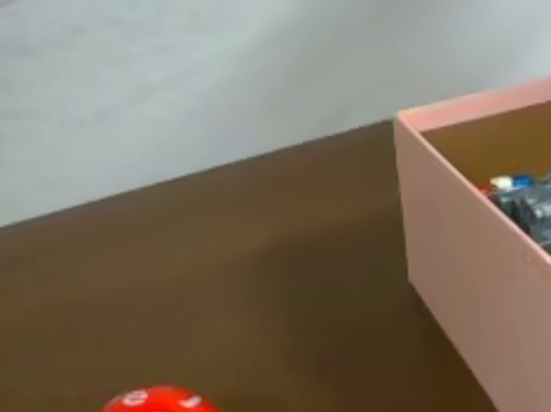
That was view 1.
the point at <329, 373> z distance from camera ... 38.4 cm
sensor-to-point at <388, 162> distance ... 59.2 cm
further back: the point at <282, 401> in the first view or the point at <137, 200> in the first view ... the point at <137, 200> in the first view
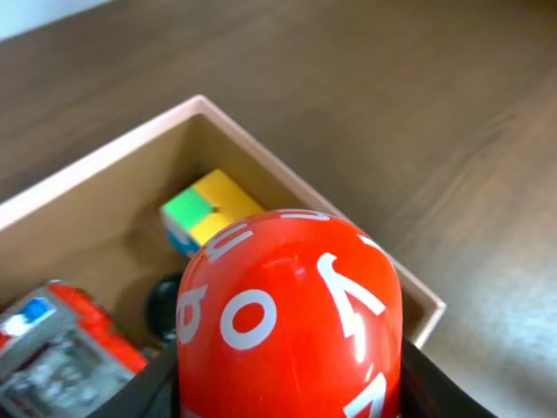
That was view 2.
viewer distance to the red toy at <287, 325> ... 6.6 cm
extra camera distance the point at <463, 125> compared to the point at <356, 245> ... 32.8 cm
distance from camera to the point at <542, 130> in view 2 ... 42.5 cm
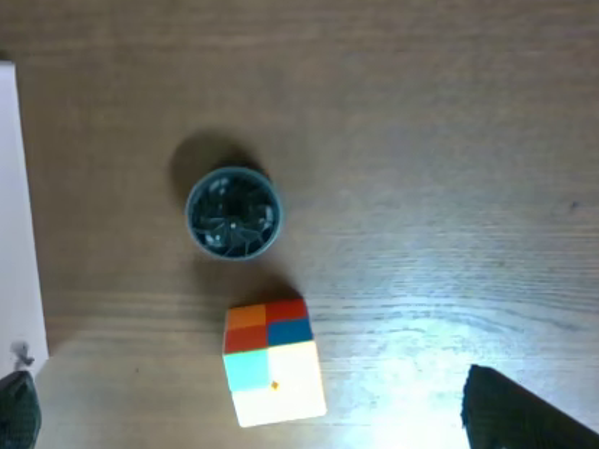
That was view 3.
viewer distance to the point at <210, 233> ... 25.1 cm
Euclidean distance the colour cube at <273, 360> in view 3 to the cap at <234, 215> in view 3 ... 8.1 cm
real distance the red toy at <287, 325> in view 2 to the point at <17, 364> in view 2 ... 17.3 cm
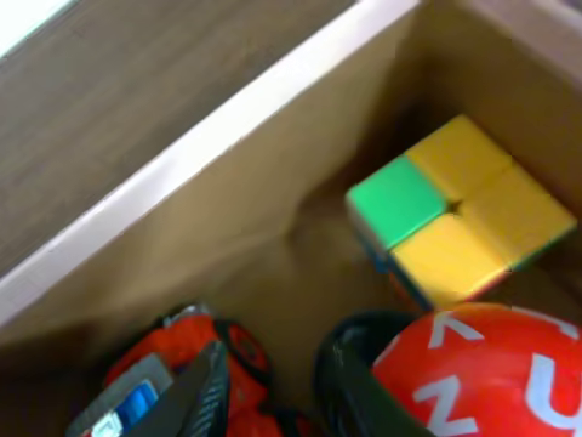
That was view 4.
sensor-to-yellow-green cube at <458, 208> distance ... 12.9 cm
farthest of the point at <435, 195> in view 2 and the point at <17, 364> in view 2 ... the point at <435, 195> in view 2
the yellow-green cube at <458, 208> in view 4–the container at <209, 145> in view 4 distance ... 8.1 cm
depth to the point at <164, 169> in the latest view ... 10.4 cm
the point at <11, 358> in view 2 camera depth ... 17.7 cm
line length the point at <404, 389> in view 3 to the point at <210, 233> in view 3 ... 17.7 cm
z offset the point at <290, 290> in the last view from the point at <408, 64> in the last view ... 5.5 cm
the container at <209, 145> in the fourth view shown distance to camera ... 10.5 cm
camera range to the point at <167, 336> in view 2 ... 23.9 cm
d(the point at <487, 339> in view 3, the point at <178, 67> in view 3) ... 25.7 cm
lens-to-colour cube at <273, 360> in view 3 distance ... 25.3 cm
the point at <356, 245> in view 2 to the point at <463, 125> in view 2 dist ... 39.1 cm
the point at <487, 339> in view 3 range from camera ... 32.1 cm
